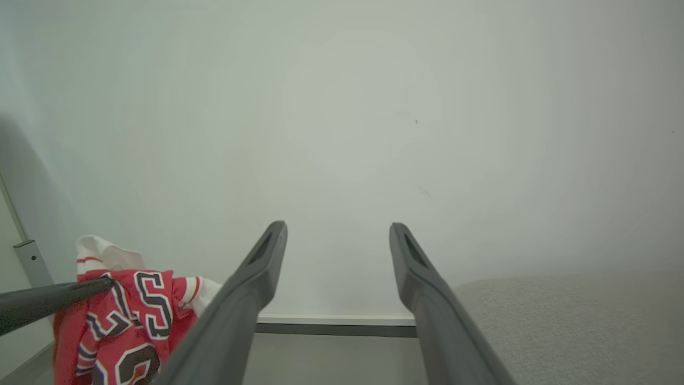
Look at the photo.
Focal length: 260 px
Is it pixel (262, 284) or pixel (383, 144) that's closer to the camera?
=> pixel (262, 284)
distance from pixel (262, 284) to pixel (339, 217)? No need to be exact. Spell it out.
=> fifty-eight centimetres
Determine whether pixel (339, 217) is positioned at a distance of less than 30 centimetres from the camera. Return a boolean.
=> false
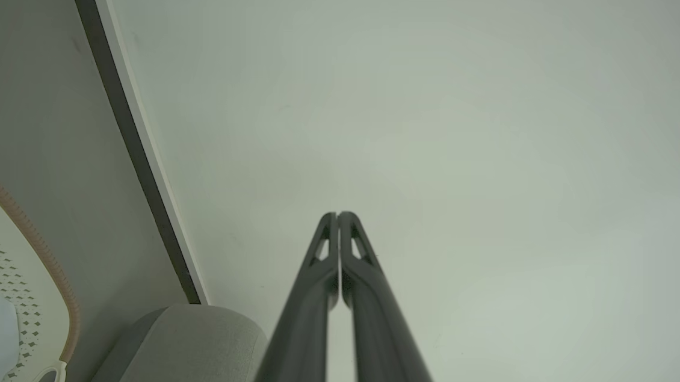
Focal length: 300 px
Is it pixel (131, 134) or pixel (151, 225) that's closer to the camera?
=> pixel (131, 134)
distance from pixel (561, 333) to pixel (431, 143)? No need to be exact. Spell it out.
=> eighty-nine centimetres
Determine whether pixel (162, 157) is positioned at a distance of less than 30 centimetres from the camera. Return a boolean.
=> false
